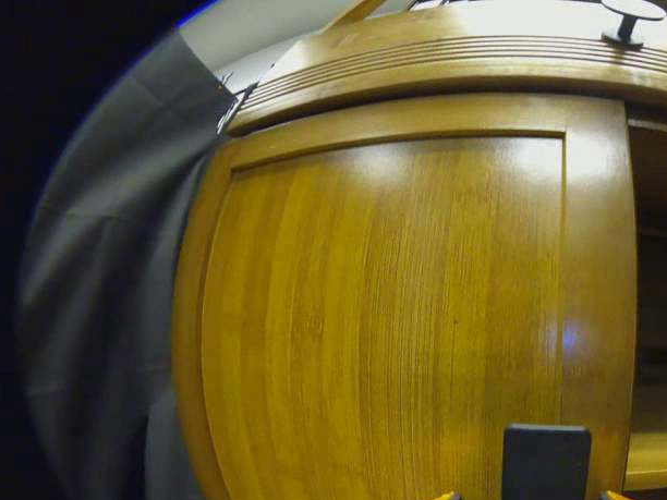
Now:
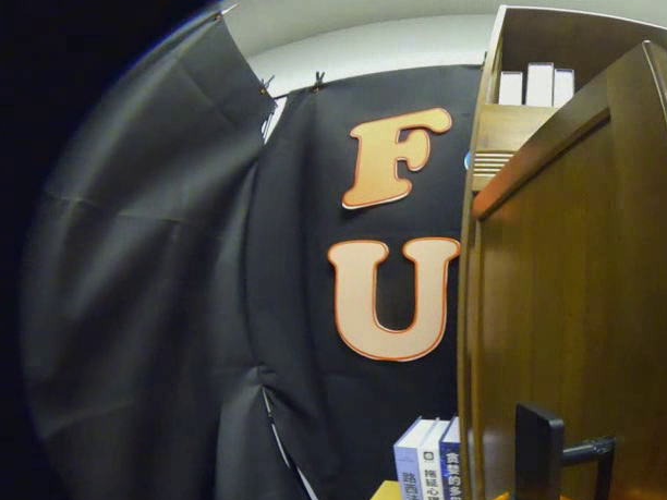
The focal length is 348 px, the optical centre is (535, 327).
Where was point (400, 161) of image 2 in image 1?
hidden
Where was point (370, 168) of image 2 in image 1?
hidden
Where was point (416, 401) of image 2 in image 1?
hidden
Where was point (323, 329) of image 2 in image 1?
hidden
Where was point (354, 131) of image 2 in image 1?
hidden
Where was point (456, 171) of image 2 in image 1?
hidden
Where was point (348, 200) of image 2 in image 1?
hidden
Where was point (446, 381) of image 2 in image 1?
hidden
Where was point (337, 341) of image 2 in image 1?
hidden
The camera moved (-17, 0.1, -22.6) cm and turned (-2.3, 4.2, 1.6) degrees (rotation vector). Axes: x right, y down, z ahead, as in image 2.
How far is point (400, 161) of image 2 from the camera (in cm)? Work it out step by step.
Same point in image 1: hidden, so can't triangulate
Depth ≈ 71.5 cm
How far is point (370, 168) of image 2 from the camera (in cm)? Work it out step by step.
Same point in image 1: hidden, so can't triangulate
Depth ≈ 70.5 cm
